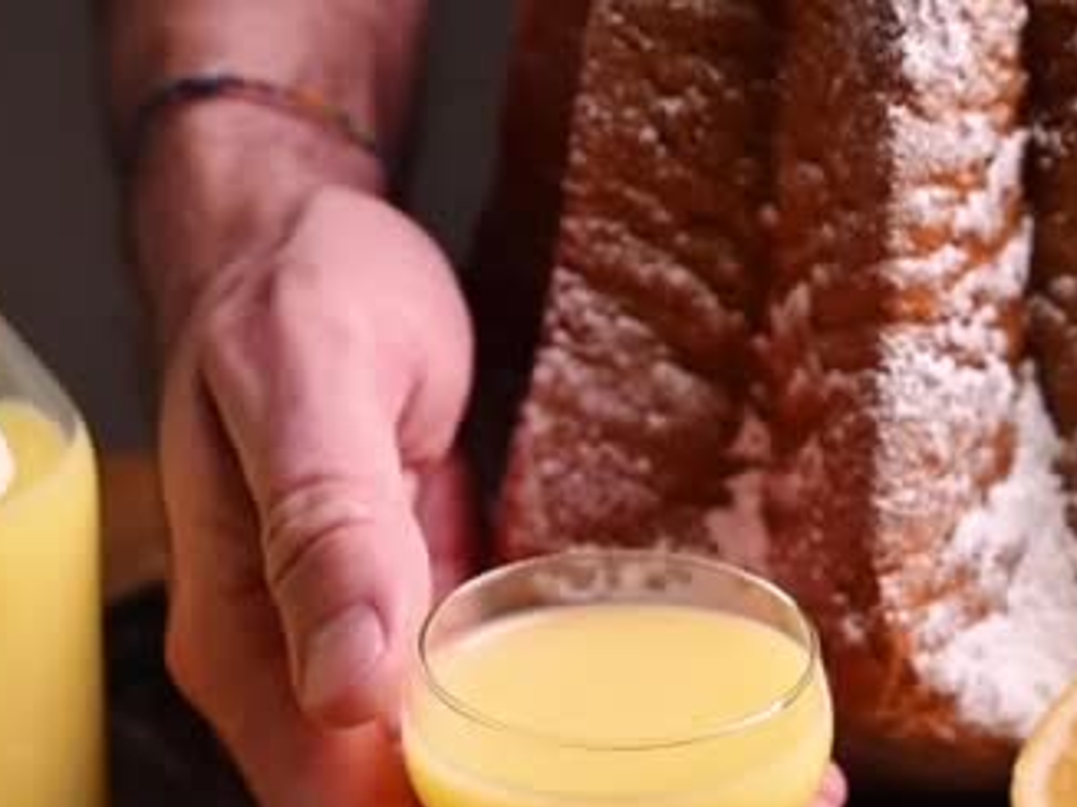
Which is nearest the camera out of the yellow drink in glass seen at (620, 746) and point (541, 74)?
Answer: the yellow drink in glass seen at (620, 746)
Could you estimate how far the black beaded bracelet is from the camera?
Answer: about 887 millimetres
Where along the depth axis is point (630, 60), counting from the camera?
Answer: about 796 millimetres
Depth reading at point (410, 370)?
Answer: about 797 millimetres
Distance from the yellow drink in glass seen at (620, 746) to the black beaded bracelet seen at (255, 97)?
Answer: about 248 millimetres
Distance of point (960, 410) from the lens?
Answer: about 791 millimetres
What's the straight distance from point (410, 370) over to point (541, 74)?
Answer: about 84 millimetres
